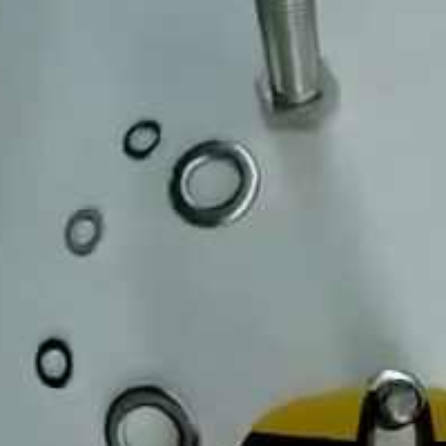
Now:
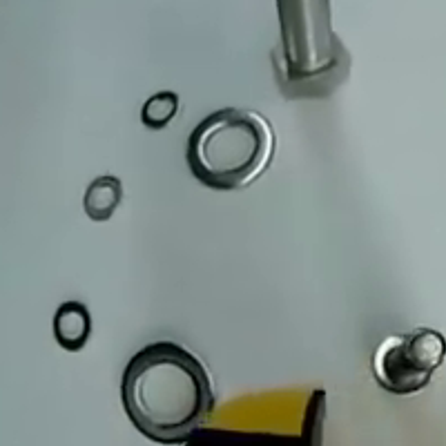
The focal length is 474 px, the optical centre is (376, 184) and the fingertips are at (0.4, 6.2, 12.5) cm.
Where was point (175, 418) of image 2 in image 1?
out of view
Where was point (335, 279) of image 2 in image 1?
[321, 321]
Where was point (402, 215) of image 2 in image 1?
[391, 253]
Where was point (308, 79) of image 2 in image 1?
[295, 111]
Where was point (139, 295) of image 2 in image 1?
[121, 334]
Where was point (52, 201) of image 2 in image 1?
[34, 233]
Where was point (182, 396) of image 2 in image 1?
[165, 439]
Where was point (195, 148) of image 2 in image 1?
[178, 182]
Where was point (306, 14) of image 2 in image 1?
[292, 44]
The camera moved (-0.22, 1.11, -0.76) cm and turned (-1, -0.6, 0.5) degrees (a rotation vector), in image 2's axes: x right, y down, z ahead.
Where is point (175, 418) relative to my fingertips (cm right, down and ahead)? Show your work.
Match in image 1: out of view, so can't triangulate
Depth ≈ 13.4 cm
Right of the camera ≈ -6.7 cm
Down from the camera ≈ 7.8 cm
Offset = (right, down, depth) − fingertips = (-6.7, 7.8, 13.4) − (0.4, 6.2, 12.5) = (-7.1, 1.6, 0.9) cm
Is that point where the fingertips would close? no
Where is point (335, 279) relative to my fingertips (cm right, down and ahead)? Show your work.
Match in image 1: (321, 321)
Lens distortion: too large to triangulate
Depth ≈ 15.9 cm
Right of the camera = (x − centre x) × depth ÷ focal length = (335 − 376) × 15.9 ÷ 474 = -1.4 cm
Down from the camera = (y − centre y) × depth ÷ focal length = (279 − 184) × 15.9 ÷ 474 = 3.2 cm
Offset = (right, down, depth) − fingertips = (-1.4, 3.2, 15.9) − (0.4, 6.2, 12.5) = (-1.8, -3.0, 3.4) cm
Is that point where the fingertips would close? no
